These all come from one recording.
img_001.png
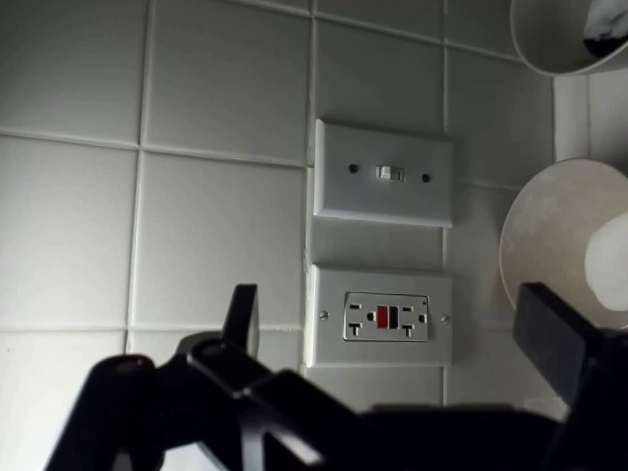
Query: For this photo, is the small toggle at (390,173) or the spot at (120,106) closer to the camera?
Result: The spot at (120,106)
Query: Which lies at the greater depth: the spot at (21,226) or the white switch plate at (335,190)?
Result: The white switch plate at (335,190)
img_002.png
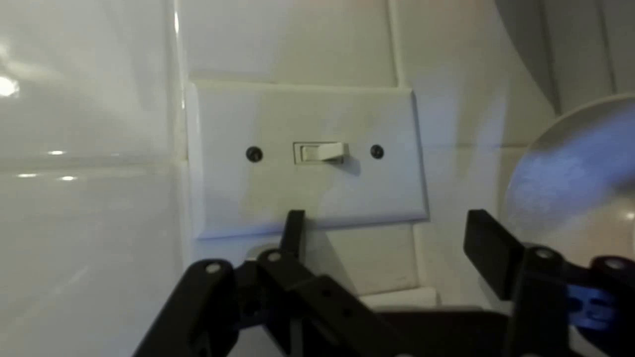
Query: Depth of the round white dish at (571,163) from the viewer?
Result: Around 181 millimeters
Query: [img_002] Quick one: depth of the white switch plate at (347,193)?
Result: Around 174 millimeters
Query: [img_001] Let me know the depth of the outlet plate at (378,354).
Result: Around 338 millimeters
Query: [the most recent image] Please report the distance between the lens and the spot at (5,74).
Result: Around 140 millimeters
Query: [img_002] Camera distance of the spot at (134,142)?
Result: Around 152 millimeters
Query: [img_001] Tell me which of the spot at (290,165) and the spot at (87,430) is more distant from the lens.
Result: The spot at (290,165)
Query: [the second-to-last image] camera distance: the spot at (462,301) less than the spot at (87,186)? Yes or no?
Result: No
